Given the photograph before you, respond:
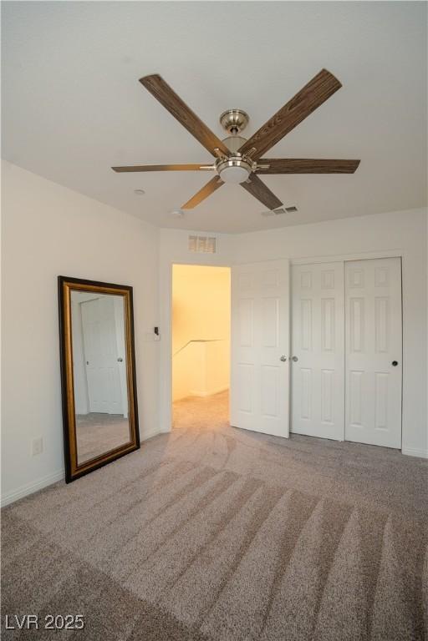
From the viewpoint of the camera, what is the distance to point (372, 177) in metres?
2.54

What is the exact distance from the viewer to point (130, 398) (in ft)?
11.0

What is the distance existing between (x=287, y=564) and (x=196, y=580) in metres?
0.52

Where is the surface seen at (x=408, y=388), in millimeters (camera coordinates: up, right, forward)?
(-720, 2054, 3248)

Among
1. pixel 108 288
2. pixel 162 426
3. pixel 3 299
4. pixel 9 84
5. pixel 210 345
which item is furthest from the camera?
pixel 210 345

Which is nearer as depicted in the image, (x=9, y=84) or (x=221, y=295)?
(x=9, y=84)

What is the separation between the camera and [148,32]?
4.29 feet

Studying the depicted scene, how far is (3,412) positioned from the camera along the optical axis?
2.29 m

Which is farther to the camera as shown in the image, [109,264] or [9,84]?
[109,264]

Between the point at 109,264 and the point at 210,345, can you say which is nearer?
the point at 109,264

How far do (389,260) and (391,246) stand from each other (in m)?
0.16

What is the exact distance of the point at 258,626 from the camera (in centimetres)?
140

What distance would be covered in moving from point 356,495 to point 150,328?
2.66 meters

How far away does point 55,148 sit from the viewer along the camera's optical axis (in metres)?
2.16

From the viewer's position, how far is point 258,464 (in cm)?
298

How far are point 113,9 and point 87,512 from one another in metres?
2.84

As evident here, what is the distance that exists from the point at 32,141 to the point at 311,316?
318 cm

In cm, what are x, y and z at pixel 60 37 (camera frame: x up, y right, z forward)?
(124, -67, 134)

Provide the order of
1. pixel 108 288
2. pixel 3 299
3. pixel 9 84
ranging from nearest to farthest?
pixel 9 84 → pixel 3 299 → pixel 108 288

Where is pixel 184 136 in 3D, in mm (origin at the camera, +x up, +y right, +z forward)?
(1192, -192, 1986)

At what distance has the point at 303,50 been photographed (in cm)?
138

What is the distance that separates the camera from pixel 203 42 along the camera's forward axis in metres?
1.35

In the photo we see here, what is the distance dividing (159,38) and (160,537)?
2.67 m
